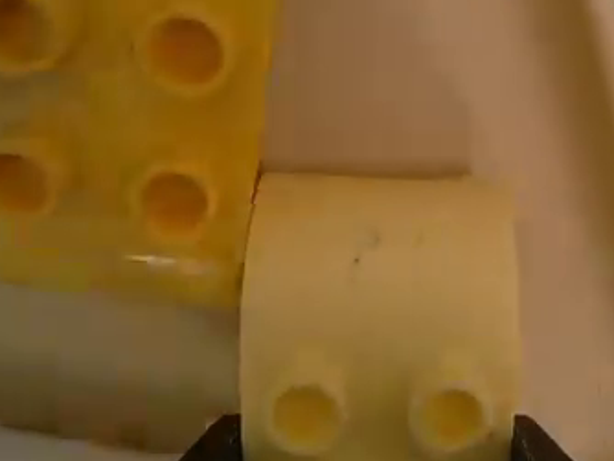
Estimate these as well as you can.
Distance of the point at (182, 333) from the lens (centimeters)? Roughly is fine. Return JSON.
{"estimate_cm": 11}
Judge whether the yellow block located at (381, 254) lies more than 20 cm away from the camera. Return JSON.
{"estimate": false}
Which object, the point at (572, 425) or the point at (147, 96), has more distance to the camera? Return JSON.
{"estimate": "point at (572, 425)"}
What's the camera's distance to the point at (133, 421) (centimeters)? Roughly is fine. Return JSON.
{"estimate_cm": 12}
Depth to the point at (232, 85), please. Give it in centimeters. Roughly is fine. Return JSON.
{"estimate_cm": 7}
